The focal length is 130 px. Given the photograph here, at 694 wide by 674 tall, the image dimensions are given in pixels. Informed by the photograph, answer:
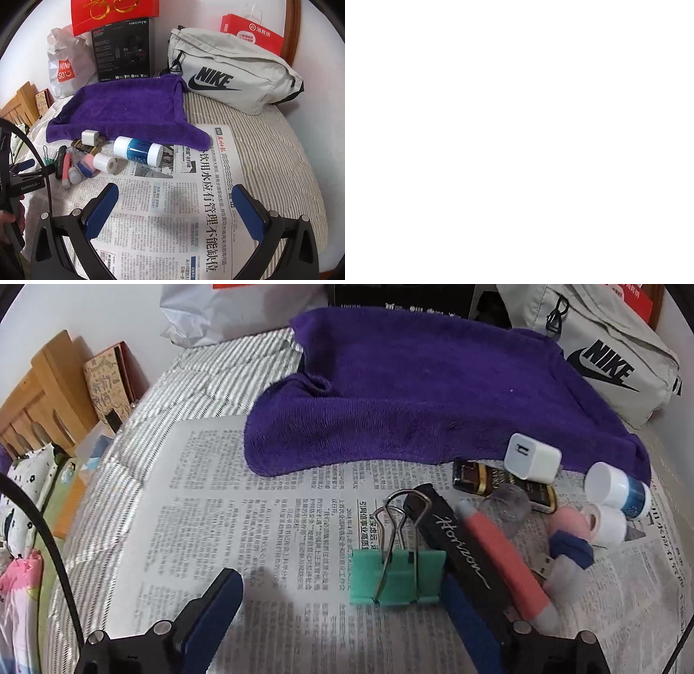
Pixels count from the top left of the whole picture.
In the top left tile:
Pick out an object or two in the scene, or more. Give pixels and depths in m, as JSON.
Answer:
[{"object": "bottle", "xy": [138, 151], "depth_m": 0.190}]

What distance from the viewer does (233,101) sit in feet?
1.01

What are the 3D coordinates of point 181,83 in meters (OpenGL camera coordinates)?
(0.017, 0.174, -0.333)

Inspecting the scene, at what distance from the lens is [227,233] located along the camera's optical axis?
141 mm

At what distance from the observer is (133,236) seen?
13.6cm

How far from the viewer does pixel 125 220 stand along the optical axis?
14.8cm

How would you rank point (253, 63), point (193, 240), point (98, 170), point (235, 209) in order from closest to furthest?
point (193, 240)
point (235, 209)
point (98, 170)
point (253, 63)

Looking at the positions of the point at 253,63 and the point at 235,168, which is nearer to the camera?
the point at 235,168

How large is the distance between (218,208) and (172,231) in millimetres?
71

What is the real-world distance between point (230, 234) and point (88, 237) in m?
0.17

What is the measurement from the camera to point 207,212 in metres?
0.16

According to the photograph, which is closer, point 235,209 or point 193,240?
point 193,240

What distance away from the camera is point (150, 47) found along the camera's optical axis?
1.140ft

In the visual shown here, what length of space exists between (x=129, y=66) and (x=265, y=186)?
51.5 cm

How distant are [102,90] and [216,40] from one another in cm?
37.5

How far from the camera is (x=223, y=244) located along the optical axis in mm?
131

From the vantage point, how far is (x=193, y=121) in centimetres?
28.4

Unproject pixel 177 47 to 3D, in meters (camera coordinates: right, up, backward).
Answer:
(0.007, 0.273, -0.290)
